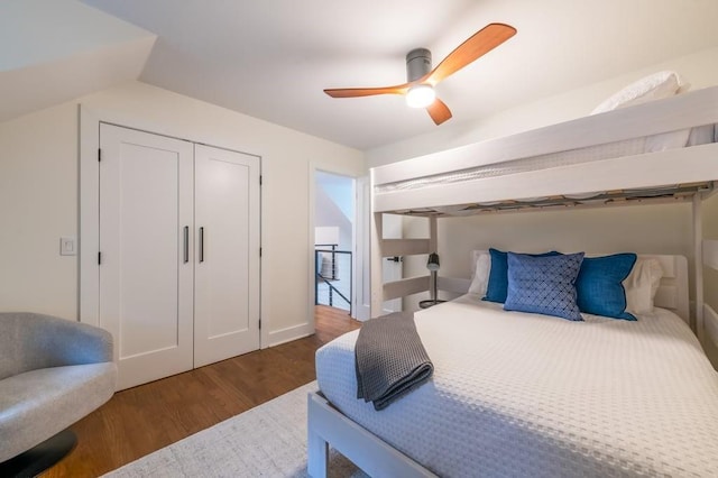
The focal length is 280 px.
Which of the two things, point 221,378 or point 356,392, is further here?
point 221,378

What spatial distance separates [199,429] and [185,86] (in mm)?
2388

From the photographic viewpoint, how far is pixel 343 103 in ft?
8.07

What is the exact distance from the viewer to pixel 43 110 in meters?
1.75

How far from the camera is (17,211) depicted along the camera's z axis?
5.43 feet

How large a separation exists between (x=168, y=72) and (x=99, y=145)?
70cm

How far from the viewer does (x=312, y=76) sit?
2.06 m

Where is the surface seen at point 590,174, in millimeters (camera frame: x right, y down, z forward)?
(1013, -282, 1224)

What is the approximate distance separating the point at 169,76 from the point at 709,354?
13.5 feet

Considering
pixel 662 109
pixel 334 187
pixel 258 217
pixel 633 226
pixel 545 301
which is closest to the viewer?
pixel 662 109

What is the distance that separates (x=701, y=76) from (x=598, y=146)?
1447 millimetres

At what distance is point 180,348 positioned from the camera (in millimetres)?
2285

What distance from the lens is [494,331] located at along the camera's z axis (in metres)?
1.39

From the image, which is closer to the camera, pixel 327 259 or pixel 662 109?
pixel 662 109

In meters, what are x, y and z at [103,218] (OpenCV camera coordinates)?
(-1.78, -0.14, 1.95)

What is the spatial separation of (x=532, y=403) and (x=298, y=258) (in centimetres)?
259

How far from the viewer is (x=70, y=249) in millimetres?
1835

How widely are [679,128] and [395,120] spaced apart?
2.10m

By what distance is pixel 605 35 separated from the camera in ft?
5.40

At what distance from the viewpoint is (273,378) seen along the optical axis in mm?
2193

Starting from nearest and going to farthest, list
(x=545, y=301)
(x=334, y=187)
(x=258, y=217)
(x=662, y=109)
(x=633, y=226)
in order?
(x=662, y=109) < (x=545, y=301) < (x=633, y=226) < (x=258, y=217) < (x=334, y=187)

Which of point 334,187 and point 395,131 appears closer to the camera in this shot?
point 395,131

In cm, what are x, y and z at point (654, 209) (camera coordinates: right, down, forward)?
(211, -21, 199)
